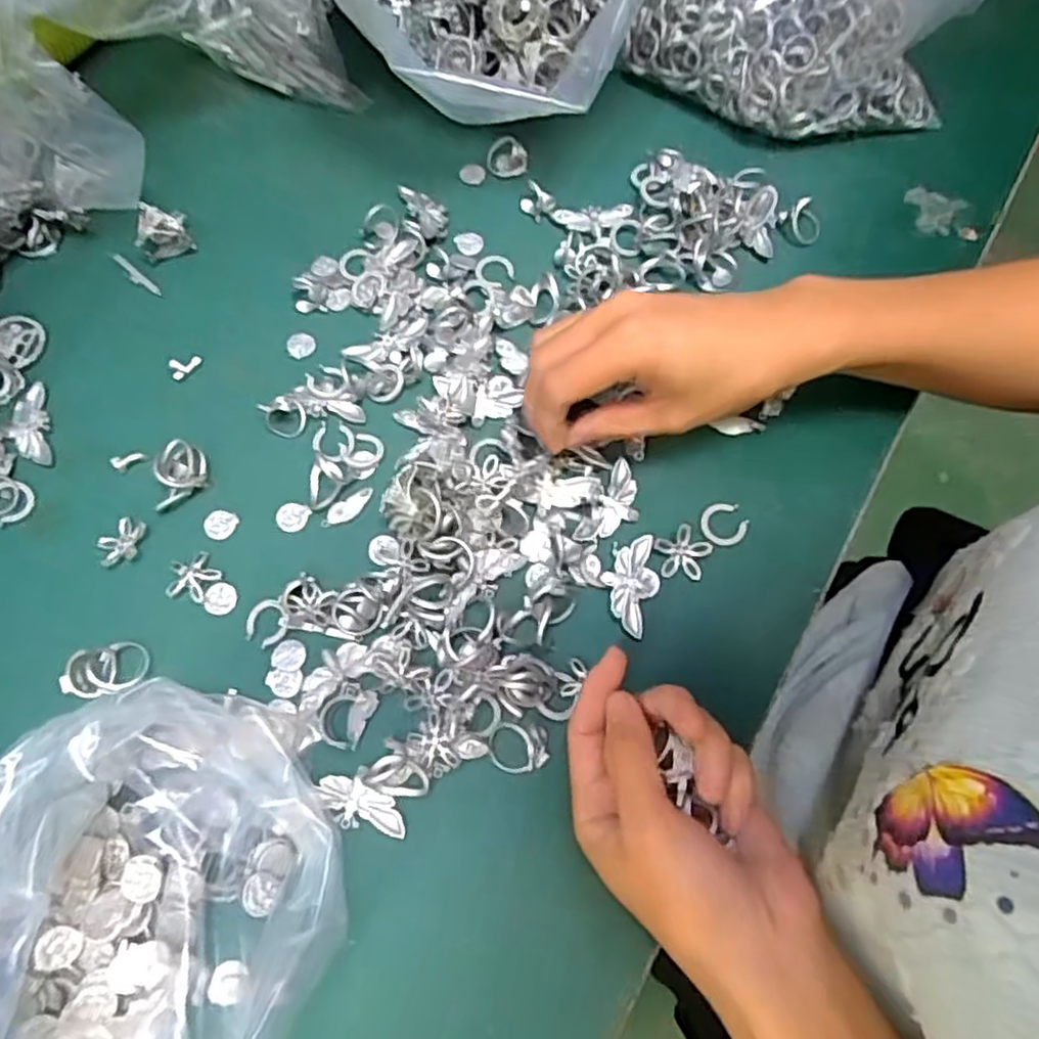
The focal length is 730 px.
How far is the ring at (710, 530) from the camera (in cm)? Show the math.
Edge pixels: (699, 525), (749, 525)
Actual size ≈ 2.4 cm
Apparent size = 749 − 699 = 50 px
Depth = focal length × actual size ÷ apparent size = 730 × 2.4 ÷ 50 = 35.0 cm
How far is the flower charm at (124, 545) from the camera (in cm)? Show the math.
Edge pixels: (101, 564), (146, 524)
Actual size ≈ 2.9 cm
Apparent size = √((146 − 101)² + (564 − 524)²) = 60 px
Depth = focal length × actual size ÷ apparent size = 730 × 2.9 ÷ 60 = 35.3 cm
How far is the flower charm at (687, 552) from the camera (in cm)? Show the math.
Edge pixels: (654, 549), (713, 549)
Actual size ≈ 2.8 cm
Apparent size = 713 − 654 = 59 px
Depth = focal length × actual size ÷ apparent size = 730 × 2.8 ÷ 59 = 34.6 cm
